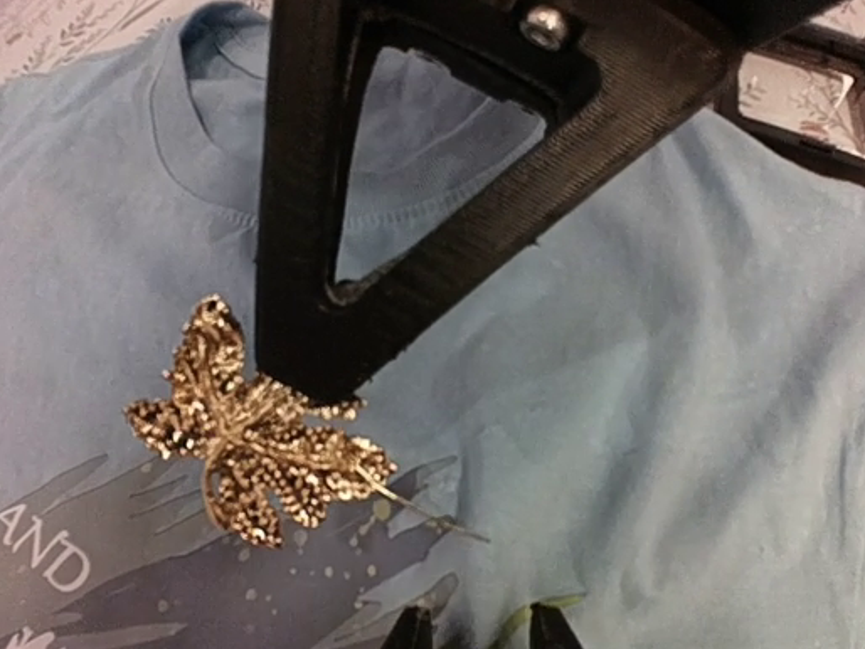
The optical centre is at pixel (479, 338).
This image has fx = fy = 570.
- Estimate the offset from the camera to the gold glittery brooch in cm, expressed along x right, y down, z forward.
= (-3.8, 1.3, 8.4)
